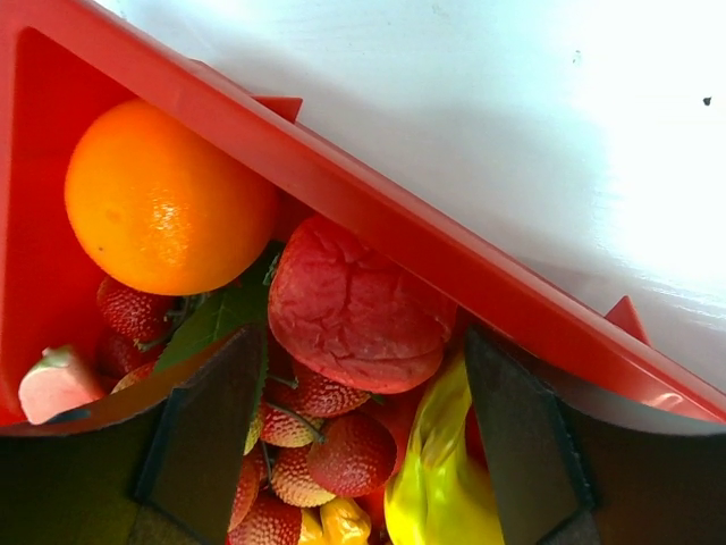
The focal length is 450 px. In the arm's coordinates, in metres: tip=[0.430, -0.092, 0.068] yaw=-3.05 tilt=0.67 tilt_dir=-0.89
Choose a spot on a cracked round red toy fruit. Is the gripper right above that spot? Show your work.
Cracked round red toy fruit: pixel (354, 317)
Where the gripper would land: (362, 335)
Error right in the picture ≈ 0.003 m
Error up in the picture ≈ 0.012 m
Picture right, in the arm's axes = (cos(yaw), sin(yaw)) = (cos(-3.05), sin(-3.05)) = (-0.996, -0.091)
Picture up, in the arm's axes = (-sin(yaw), cos(yaw)) = (0.091, -0.996)
Move = error right × picture right + error up × picture up = 0.003 × (-0.996, -0.091) + 0.012 × (0.091, -0.996) = (-0.002, -0.012) m
New position = tip + move = (0.430, -0.092) + (-0.002, -0.012) = (0.428, -0.104) m
Length of the move = √((-0.002)² + (-0.012)²) = 0.012 m
Lined up (within 0.02 m)? 0.012 < 0.02, so yes
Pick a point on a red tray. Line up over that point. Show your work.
Red tray: pixel (49, 76)
Where the gripper would land: (362, 335)
Error right in the picture ≈ -0.101 m
Error up in the picture ≈ 0.084 m
Picture right, in the arm's axes = (cos(yaw), sin(yaw)) = (cos(-3.05), sin(-3.05)) = (-0.996, -0.091)
Picture up, in the arm's axes = (-sin(yaw), cos(yaw)) = (0.091, -0.996)
Move = error right × picture right + error up × picture up = -0.101 × (-0.996, -0.091) + 0.084 × (0.091, -0.996) = (0.108, -0.074) m
New position = tip + move = (0.430, -0.092) + (0.108, -0.074) = (0.538, -0.166) m
Length of the move = √(0.108² + (-0.074)²) = 0.131 m
Lined up before moving (within 0.02 m)? 0.131 ≥ 0.02, so no
